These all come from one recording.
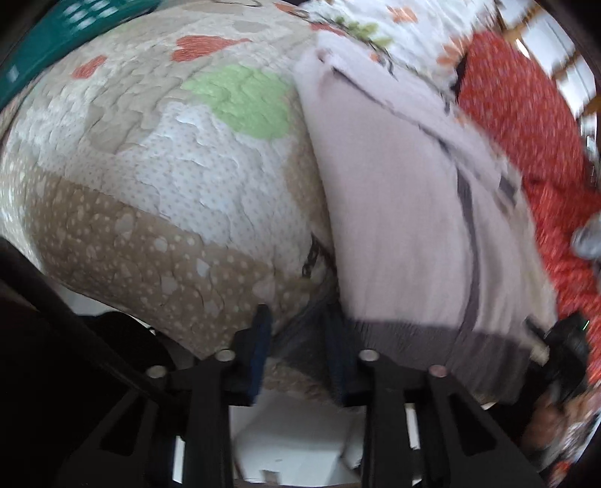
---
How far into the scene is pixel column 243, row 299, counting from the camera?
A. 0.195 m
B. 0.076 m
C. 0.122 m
C. 0.122 m
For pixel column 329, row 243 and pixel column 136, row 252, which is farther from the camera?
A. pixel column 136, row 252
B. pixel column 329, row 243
B. pixel column 329, row 243
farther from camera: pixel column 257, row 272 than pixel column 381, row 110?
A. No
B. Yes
A. No
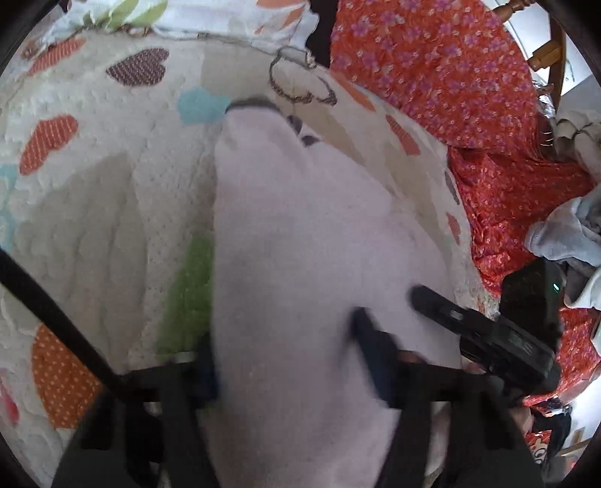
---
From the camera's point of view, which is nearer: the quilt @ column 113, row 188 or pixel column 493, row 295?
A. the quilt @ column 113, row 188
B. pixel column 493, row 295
A. the quilt @ column 113, row 188
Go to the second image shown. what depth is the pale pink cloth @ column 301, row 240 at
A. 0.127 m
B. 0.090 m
A. 0.127 m
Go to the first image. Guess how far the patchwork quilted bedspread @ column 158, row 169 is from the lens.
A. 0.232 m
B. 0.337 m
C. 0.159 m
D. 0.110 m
D. 0.110 m
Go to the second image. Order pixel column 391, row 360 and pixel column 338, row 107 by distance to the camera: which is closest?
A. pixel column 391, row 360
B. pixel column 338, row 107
A. pixel column 391, row 360
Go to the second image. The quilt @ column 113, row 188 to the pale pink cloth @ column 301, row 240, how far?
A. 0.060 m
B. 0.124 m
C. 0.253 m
B. 0.124 m
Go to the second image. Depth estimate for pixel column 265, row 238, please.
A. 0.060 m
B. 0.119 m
B. 0.119 m
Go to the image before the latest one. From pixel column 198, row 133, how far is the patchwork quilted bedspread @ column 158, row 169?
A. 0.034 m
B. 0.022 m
A. 0.034 m
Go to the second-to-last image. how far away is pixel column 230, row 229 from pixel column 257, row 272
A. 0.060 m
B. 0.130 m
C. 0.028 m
C. 0.028 m
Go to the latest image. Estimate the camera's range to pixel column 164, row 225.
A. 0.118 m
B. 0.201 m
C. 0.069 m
A. 0.118 m
